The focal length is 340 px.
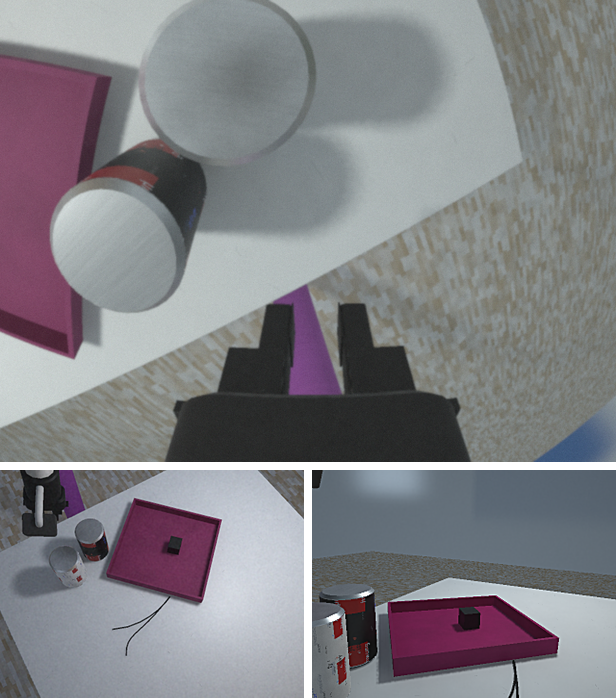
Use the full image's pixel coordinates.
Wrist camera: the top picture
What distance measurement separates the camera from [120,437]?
49.79 inches

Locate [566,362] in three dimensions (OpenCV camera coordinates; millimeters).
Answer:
(1725, 884, 1721)

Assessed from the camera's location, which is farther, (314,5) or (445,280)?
(445,280)

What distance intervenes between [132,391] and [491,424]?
2.16 metres

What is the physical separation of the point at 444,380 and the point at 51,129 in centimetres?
168.6

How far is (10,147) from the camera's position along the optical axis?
0.20 meters

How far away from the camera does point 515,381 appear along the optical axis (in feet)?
5.33

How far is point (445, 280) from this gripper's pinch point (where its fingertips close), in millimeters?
1120

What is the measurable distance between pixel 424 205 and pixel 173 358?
3.620 ft

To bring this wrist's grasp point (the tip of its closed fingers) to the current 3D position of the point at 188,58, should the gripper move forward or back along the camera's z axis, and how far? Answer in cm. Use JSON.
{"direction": "back", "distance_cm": 4.2}

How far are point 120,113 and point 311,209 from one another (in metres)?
0.17

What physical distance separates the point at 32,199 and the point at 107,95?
0.11 m

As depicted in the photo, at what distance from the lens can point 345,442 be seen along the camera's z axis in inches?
2.89

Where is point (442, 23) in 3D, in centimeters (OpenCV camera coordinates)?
(10.5, -16.5, 22.3)

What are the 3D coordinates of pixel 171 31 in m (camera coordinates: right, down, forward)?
(-0.053, -0.077, 0.110)

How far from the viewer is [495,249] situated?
3.751ft

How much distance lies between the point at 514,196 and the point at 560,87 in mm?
450

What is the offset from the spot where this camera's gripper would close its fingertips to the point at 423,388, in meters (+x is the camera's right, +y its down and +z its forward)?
(0.535, 0.696, 1.268)

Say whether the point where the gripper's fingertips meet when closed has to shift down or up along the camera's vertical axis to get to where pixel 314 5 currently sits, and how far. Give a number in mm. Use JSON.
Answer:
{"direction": "up", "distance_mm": 200}

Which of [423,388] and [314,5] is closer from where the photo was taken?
[314,5]

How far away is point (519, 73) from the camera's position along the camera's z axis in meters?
0.87

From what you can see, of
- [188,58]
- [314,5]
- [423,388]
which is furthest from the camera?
[423,388]

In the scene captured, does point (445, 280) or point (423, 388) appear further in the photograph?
point (423, 388)

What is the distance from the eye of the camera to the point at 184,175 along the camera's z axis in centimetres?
19.1

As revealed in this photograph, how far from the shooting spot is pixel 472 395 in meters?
1.57

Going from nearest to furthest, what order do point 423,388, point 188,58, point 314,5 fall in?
1. point 188,58
2. point 314,5
3. point 423,388

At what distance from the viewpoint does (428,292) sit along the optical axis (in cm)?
116.6
